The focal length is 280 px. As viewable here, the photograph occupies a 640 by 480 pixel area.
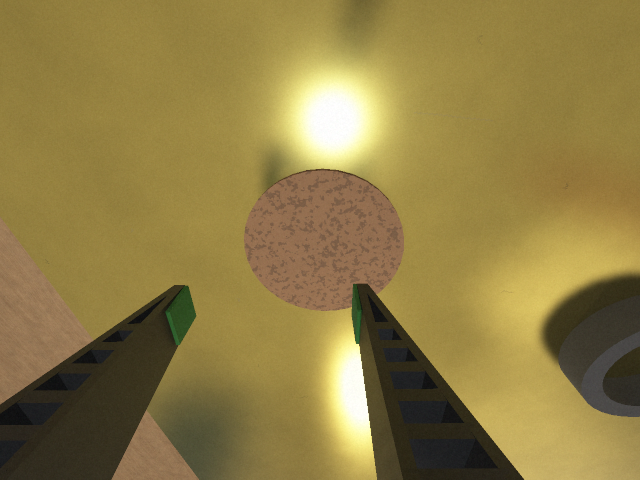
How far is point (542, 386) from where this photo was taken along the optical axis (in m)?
0.243

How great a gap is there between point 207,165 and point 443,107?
135 millimetres

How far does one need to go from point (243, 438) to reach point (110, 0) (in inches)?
14.59

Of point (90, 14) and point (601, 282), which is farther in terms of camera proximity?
point (601, 282)

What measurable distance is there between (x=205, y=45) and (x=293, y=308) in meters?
0.171

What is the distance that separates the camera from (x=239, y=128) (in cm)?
15.7

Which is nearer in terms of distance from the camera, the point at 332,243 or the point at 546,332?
the point at 332,243

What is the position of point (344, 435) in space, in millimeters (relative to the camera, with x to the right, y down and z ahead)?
(25, 203, 293)

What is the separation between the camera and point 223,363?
0.818ft

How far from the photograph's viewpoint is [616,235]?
17.5cm

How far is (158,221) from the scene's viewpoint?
0.186 m

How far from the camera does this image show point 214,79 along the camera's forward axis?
146mm

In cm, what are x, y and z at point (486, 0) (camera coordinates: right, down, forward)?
(7.5, -10.7, 12.6)

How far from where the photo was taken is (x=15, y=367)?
1492mm

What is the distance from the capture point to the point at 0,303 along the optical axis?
1.279 metres

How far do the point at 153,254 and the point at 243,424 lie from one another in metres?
0.208

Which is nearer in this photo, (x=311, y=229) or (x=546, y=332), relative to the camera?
(x=311, y=229)

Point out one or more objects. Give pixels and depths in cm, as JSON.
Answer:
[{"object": "coaster", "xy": [323, 238], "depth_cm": 18.2}]
